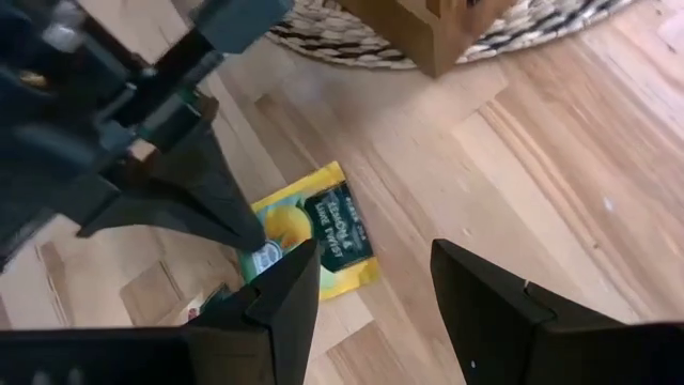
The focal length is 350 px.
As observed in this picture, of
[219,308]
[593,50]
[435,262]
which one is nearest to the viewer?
[219,308]

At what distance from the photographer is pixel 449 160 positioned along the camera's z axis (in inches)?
6.98

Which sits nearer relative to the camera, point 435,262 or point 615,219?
point 435,262

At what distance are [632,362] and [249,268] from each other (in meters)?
0.177

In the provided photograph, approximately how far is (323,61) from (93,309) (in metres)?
0.215

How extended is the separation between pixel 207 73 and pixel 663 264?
204 millimetres

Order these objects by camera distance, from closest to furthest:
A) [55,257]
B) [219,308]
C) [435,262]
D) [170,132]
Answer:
1. [219,308]
2. [435,262]
3. [170,132]
4. [55,257]

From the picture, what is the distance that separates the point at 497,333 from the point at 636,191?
0.440 ft

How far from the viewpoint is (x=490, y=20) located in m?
0.173

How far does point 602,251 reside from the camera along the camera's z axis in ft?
0.506

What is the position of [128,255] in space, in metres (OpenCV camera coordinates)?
(-0.142, 0.040, 0.220)

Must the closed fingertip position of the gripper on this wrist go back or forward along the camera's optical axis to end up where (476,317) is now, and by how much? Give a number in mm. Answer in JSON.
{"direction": "back", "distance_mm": 32}

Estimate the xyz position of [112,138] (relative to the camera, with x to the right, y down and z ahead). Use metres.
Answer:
(-0.085, -0.020, 0.123)

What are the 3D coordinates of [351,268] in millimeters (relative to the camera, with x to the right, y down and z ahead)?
(1, 39, 179)

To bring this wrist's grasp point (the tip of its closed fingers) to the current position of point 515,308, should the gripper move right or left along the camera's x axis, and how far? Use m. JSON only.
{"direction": "right", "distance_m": 0.020}

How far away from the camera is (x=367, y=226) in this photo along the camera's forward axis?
0.602 ft

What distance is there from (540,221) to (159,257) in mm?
216

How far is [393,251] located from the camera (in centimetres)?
17.8

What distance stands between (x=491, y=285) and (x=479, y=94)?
0.131 meters

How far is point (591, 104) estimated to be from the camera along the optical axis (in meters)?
0.163

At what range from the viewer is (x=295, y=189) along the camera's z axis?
19.4cm

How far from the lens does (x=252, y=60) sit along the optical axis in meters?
0.217

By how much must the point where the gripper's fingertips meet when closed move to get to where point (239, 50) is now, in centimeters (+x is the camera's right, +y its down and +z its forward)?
(-4.9, -6.9, 1.4)

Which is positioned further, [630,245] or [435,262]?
[630,245]

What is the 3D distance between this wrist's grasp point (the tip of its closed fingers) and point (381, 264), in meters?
0.072

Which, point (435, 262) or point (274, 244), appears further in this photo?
point (274, 244)

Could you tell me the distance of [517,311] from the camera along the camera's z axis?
0.206ft
